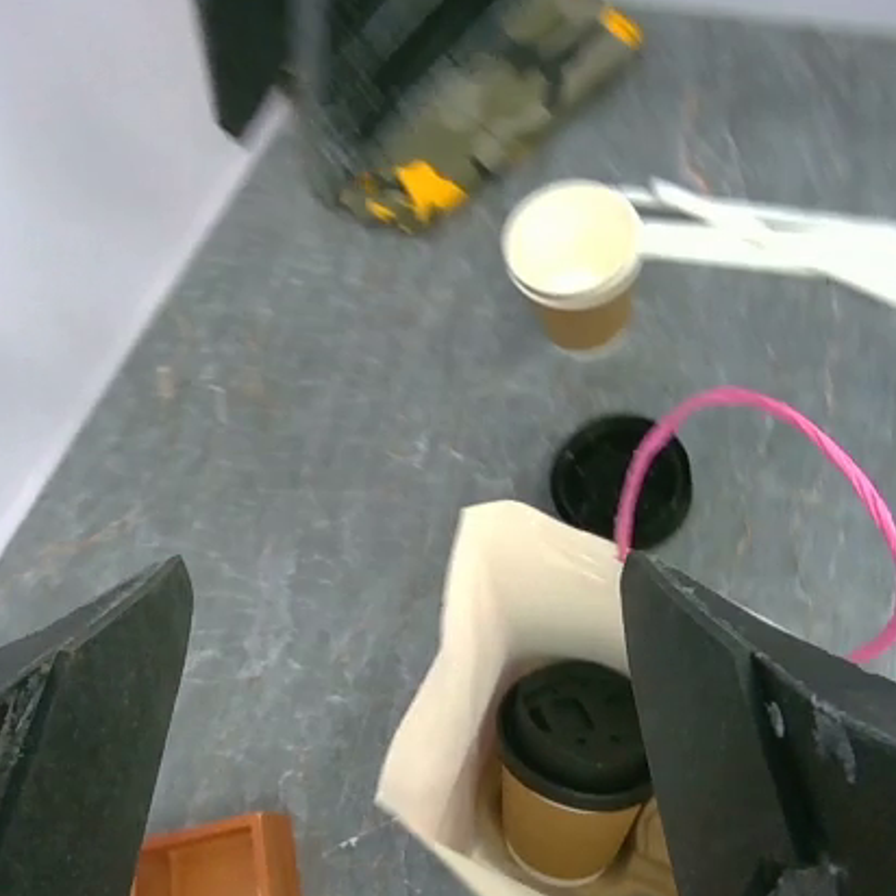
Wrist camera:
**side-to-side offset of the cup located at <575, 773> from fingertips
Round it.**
right by 8 centimetres

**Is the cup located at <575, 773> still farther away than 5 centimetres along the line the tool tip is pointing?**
yes

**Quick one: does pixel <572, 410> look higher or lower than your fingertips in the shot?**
higher

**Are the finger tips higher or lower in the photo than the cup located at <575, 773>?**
higher

